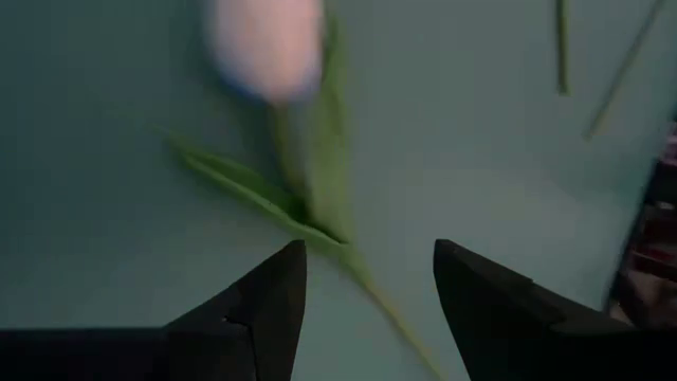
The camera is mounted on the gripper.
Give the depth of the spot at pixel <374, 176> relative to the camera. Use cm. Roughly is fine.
19

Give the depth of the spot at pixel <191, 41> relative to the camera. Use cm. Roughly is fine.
12

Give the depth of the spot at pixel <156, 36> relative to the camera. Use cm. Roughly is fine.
11

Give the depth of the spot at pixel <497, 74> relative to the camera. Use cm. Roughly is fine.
23

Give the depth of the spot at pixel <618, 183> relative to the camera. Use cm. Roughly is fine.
44

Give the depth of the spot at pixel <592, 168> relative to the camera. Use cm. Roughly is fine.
38

